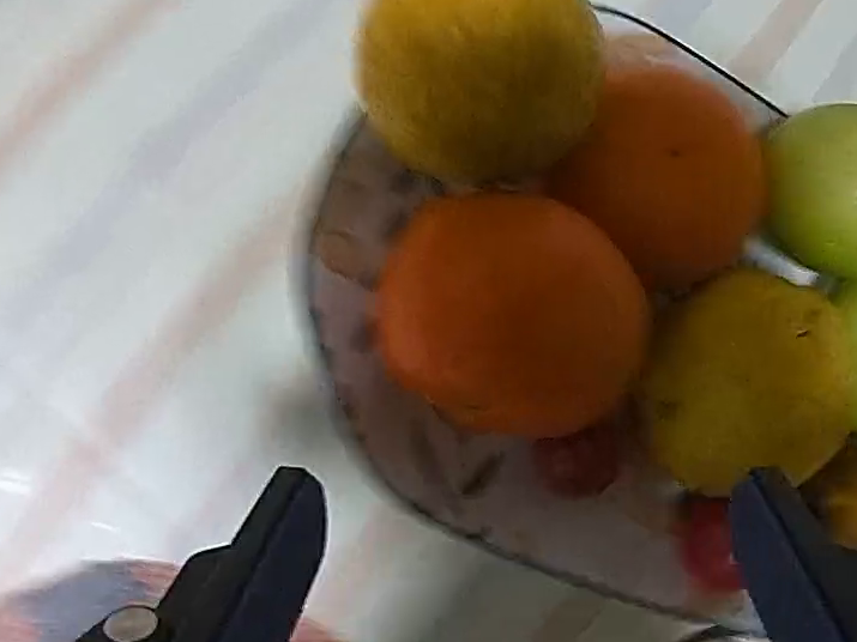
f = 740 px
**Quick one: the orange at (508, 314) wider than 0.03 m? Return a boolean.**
True

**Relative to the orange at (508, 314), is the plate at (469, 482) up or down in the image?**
Down.

